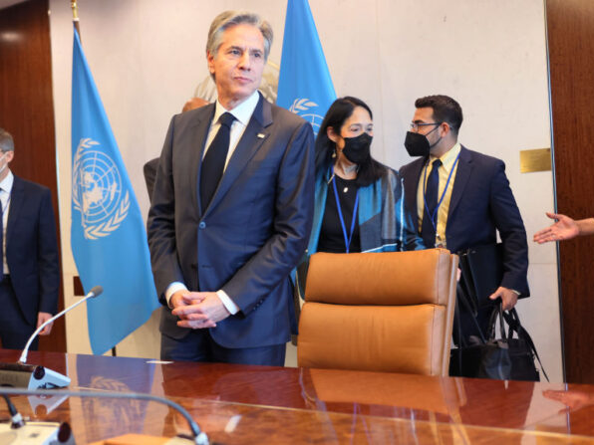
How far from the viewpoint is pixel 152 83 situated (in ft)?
18.2

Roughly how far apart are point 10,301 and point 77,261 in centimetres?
86

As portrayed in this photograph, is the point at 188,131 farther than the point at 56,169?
No

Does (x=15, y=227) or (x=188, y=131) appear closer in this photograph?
(x=188, y=131)

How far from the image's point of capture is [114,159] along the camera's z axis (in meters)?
4.80

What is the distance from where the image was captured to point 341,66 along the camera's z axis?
4.60m

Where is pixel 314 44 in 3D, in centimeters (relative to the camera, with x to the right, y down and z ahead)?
(10, -99, 421)

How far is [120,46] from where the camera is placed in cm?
575

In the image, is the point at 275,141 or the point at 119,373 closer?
the point at 119,373

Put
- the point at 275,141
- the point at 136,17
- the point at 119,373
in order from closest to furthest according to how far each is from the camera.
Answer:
the point at 119,373, the point at 275,141, the point at 136,17

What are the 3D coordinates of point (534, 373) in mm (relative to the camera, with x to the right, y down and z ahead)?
(803, 512, 2596)

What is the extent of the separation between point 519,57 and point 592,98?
1.41 feet

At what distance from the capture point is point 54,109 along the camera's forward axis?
6171 millimetres

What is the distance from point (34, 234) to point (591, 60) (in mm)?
3049

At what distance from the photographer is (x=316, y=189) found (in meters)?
3.53

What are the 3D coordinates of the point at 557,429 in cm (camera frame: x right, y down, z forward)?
(39, 31, 114)

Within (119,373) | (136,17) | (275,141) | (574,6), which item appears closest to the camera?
(119,373)

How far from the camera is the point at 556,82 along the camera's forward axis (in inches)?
156

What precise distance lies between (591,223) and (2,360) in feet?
7.63

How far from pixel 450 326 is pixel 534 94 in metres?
2.37

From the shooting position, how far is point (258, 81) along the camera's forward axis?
254 cm

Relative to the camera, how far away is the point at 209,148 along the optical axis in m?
2.47

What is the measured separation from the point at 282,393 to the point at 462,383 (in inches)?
14.3
